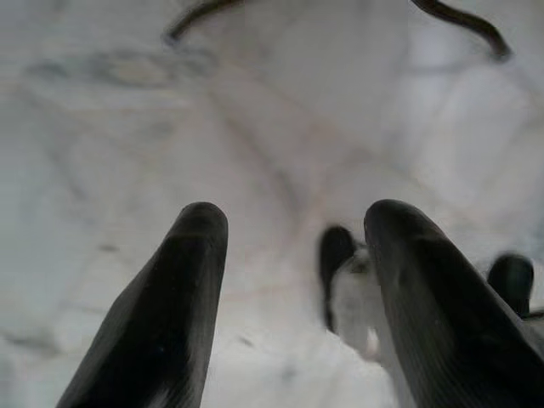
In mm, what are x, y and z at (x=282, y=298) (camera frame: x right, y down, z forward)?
(14, 166, 602)

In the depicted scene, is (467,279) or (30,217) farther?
(30,217)

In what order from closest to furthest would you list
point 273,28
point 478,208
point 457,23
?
point 457,23
point 478,208
point 273,28

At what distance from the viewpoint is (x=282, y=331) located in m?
0.599

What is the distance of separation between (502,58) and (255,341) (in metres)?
0.702

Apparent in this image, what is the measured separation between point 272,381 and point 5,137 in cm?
74.3

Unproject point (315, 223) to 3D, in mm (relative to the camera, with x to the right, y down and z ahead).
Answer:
(72, 36, 609)

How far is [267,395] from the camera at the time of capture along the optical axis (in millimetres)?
597

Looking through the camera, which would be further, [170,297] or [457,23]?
[457,23]

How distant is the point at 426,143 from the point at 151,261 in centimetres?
66.6

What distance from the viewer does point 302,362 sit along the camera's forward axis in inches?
23.46

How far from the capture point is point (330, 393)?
59.2 centimetres

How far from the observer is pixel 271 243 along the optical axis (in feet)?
1.993

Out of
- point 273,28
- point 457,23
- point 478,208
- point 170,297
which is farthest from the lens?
point 273,28

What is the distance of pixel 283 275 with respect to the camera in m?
0.604

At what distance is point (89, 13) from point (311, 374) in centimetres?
85.4

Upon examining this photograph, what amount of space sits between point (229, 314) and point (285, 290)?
10.5 cm

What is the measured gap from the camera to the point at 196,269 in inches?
2.66

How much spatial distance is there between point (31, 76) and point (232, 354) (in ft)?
2.370

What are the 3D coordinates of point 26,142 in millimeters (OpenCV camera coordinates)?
(-529, -130, 734)

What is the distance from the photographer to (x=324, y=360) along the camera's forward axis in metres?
0.595

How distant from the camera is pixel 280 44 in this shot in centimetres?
70.7

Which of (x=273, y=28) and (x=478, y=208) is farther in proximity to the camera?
(x=273, y=28)
